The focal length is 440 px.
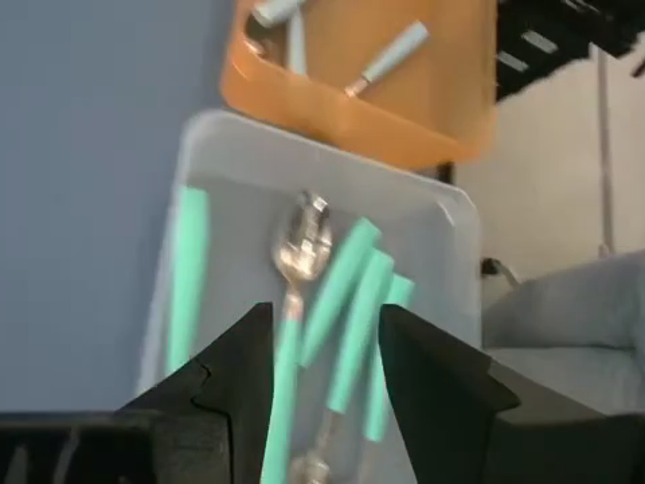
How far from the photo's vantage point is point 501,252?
1.65 m

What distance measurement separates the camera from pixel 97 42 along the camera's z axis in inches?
9.88

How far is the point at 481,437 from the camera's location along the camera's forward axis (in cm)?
6.2

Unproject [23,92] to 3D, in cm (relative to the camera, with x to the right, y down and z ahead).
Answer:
(-16.4, -8.2, 22.5)

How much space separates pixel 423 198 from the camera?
288mm

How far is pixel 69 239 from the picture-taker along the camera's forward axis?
0.22 m

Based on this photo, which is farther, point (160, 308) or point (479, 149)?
point (479, 149)

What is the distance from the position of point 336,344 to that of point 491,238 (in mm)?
1475

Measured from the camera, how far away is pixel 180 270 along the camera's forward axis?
0.23 metres

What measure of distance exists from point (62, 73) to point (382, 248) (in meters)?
0.23

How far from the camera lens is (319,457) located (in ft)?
0.86

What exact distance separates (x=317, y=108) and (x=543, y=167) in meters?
1.86

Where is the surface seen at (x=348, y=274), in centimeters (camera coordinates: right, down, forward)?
(1.7, 2.2, 29.1)

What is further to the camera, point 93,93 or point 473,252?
point 473,252

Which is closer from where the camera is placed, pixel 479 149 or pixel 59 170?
pixel 59 170

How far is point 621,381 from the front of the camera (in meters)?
0.59

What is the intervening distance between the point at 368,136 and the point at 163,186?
5.36 inches
